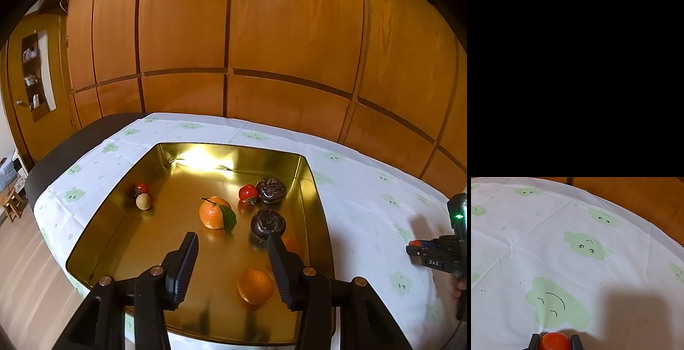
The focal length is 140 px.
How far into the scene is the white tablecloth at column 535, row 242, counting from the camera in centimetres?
17.7 cm.

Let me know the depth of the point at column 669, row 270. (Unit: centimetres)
22.0 cm.

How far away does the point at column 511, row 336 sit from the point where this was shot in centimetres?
10.2 cm.

